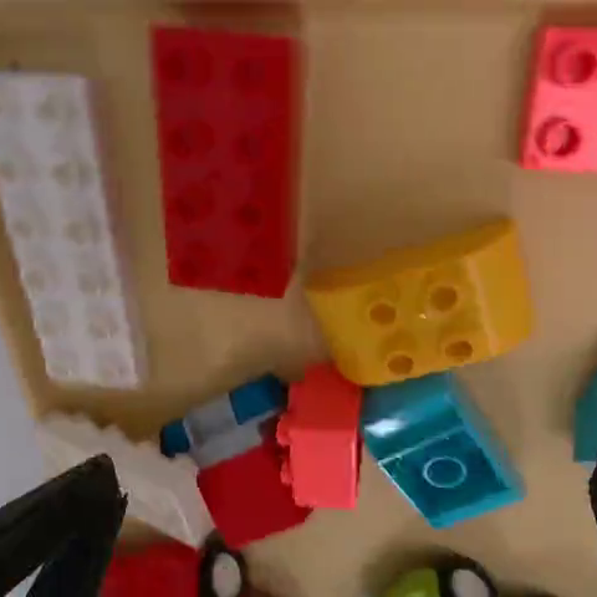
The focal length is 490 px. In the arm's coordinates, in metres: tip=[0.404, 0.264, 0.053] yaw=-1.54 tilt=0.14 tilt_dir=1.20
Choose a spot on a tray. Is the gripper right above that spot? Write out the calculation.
Tray: at (407, 101)
Spot straight below the gripper: (379, 354)
Error right in the image ~ 0.005 m
Error up in the image ~ 0.068 m
Image right, in the arm's axes = (cos(yaw), sin(yaw)) = (cos(-1.54), sin(-1.54)) = (0.031, -1.000)
Image up, in the arm's axes = (-sin(yaw), cos(yaw)) = (1.000, 0.031)
Move = error right * image right + error up * image up = 0.005 * (0.031, -1.000) + 0.068 * (1.000, 0.031) = (0.068, -0.003) m
New position = tip + move = (0.404, 0.264) + (0.068, -0.003) = (0.472, 0.261) m
Length of the move = sqrt(0.068**2 + (-0.003)**2) = 0.068 m
Lined up (within 0.02 m)? 0.068 >= 0.02, so no
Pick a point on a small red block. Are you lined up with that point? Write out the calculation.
Small red block: at (322, 449)
Spot straight below the gripper: (379, 354)
Error right in the image ~ -0.016 m
Error up in the image ~ -0.028 m
Image right, in the arm's axes = (cos(yaw), sin(yaw)) = (cos(-1.54), sin(-1.54)) = (0.031, -1.000)
Image up, in the arm's axes = (-sin(yaw), cos(yaw)) = (1.000, 0.031)
Move = error right * image right + error up * image up = -0.016 * (0.031, -1.000) + (-0.028) * (1.000, 0.031) = (-0.028, 0.015) m
New position = tip + move = (0.404, 0.264) + (-0.028, 0.015) = (0.376, 0.279) m
Length of the move = sqrt((-0.028)**2 + 0.015**2) = 0.032 m
Lined up (within 0.02 m)? 0.032 >= 0.02, so no
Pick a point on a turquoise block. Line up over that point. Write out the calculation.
Turquoise block: at (425, 403)
Spot straight below the gripper: (379, 354)
Error right in the image ~ 0.014 m
Error up in the image ~ -0.016 m
Image right, in the arm's axes = (cos(yaw), sin(yaw)) = (cos(-1.54), sin(-1.54)) = (0.031, -1.000)
Image up, in the arm's axes = (-sin(yaw), cos(yaw)) = (1.000, 0.031)
Move = error right * image right + error up * image up = 0.014 * (0.031, -1.000) + (-0.016) * (1.000, 0.031) = (-0.016, -0.014) m
New position = tip + move = (0.404, 0.264) + (-0.016, -0.014) = (0.388, 0.250) m
Length of the move = sqrt((-0.016)**2 + (-0.014)**2) = 0.021 m
Lined up already (within 0.02 m)? 0.021 >= 0.02, so no
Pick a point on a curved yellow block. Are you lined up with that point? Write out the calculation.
Curved yellow block: at (432, 305)
Spot straight below the gripper: (379, 354)
Error right in the image ~ 0.014 m
Error up in the image ~ 0.016 m
Image right, in the arm's axes = (cos(yaw), sin(yaw)) = (cos(-1.54), sin(-1.54)) = (0.031, -1.000)
Image up, in the arm's axes = (-sin(yaw), cos(yaw)) = (1.000, 0.031)
Move = error right * image right + error up * image up = 0.014 * (0.031, -1.000) + 0.016 * (1.000, 0.031) = (0.016, -0.014) m
New position = tip + move = (0.404, 0.264) + (0.016, -0.014) = (0.420, 0.250) m
Length of the move = sqrt(0.016**2 + (-0.014)**2) = 0.021 m
Lined up (within 0.02 m)? 0.021 >= 0.02, so no
